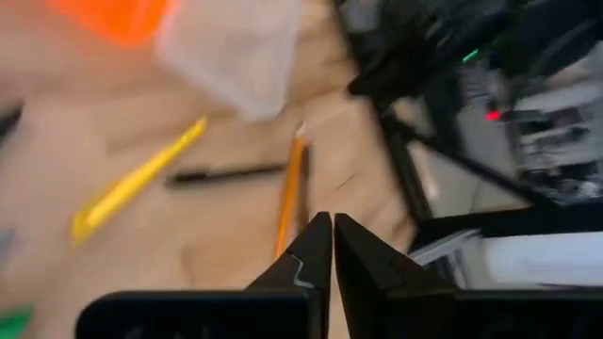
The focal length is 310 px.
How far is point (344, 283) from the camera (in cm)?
8.6
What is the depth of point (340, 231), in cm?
8.9
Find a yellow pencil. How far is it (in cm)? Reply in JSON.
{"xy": [101, 208], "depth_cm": 21.8}
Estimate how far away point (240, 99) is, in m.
0.335
